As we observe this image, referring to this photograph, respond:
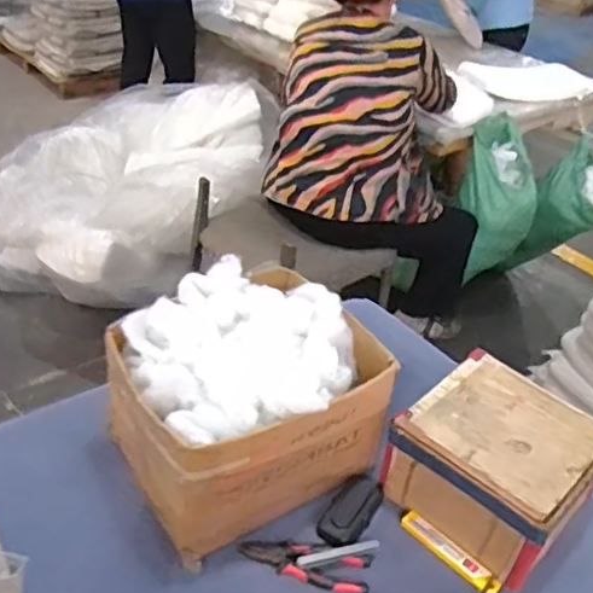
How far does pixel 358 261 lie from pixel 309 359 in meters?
1.30

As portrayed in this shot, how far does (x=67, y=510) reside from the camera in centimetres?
83.5

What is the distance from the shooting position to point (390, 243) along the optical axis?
232.7 centimetres

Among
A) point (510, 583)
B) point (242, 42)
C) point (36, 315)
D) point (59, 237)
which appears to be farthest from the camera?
point (242, 42)

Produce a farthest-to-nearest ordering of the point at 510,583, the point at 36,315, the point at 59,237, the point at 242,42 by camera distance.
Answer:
the point at 242,42
the point at 36,315
the point at 59,237
the point at 510,583

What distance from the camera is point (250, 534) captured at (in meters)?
0.84

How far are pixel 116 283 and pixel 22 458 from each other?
147.6cm

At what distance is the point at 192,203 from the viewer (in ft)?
6.79

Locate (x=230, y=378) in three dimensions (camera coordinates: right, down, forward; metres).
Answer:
(-0.079, 0.098, 0.815)

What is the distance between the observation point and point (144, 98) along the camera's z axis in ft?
9.11

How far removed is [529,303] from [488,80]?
0.86 metres

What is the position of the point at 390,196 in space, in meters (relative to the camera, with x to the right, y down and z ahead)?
(0.268, -0.286, 1.956)

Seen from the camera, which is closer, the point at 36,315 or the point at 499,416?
the point at 499,416

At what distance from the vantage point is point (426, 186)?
2.02 meters

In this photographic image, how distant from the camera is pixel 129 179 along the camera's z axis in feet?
6.67

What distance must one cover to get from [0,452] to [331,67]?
53.99 inches

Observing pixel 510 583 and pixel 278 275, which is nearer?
pixel 510 583

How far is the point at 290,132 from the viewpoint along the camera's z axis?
196.5 centimetres

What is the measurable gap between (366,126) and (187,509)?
131.1 cm

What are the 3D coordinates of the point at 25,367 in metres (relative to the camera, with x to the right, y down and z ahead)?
(-0.883, 0.233, 2.206)

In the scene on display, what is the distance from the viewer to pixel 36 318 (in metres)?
2.45

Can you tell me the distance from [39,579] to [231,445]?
264 millimetres

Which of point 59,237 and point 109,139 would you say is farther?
point 109,139
